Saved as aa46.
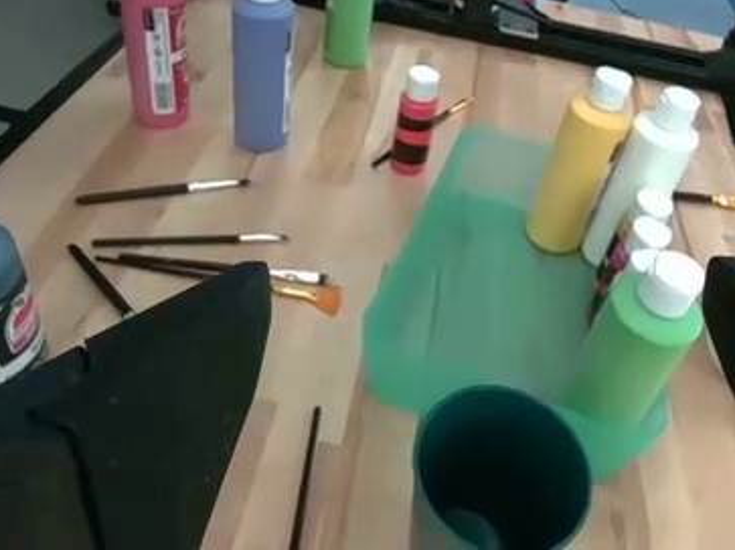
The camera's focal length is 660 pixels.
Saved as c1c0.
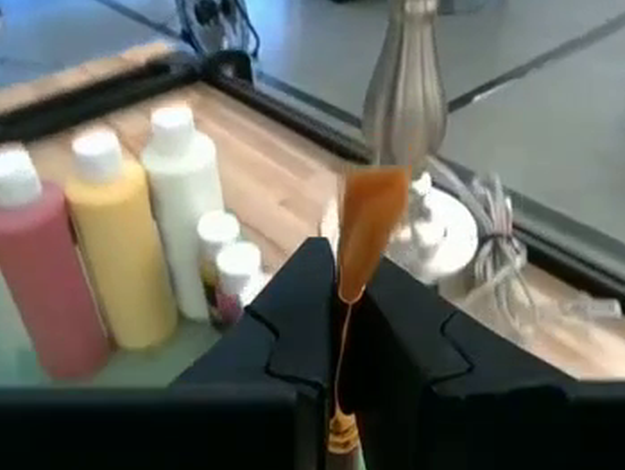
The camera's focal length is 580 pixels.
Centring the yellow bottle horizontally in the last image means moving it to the right.
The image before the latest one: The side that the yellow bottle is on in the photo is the right.
